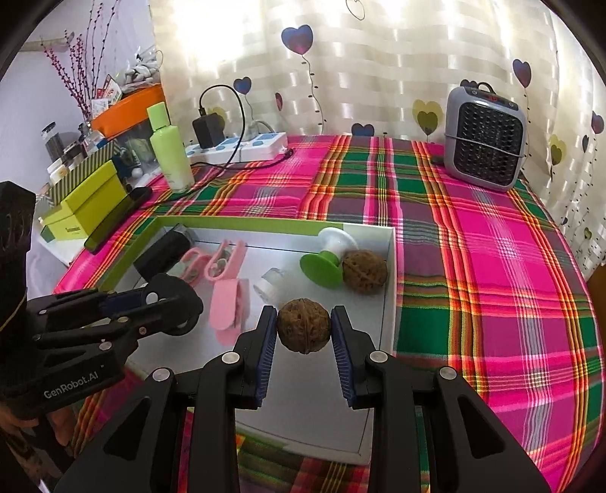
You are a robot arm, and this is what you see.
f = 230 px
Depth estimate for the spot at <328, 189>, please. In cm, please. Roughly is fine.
The spot at <328, 189> sits about 27 centimetres away.
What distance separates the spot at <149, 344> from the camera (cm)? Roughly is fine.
It's 15 centimetres away.
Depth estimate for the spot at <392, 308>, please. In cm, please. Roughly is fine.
It's 12 centimetres away.
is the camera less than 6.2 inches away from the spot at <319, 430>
Yes.
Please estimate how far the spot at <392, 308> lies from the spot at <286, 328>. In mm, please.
Roughly 58 millimetres.
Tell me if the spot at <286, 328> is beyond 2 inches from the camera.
Yes.
